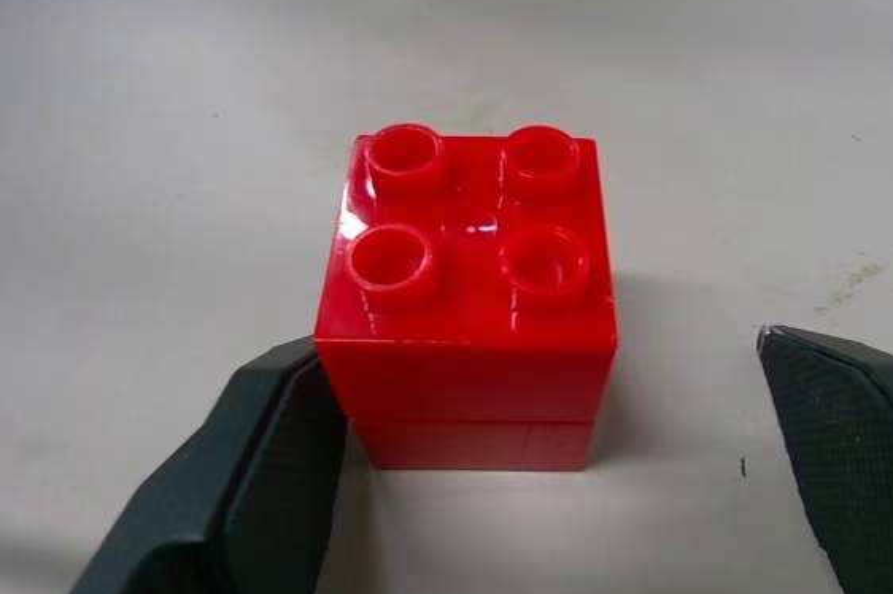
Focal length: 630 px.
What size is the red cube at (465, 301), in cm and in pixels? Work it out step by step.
Actual size ≈ 4.7 cm
Endpoints: (463, 467), (468, 136)
Size in the image = √((468 − 463)² + (467 − 136)²) = 331 px
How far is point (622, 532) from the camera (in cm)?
9.1
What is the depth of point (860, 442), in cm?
7.3
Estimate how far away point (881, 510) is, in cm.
7.0
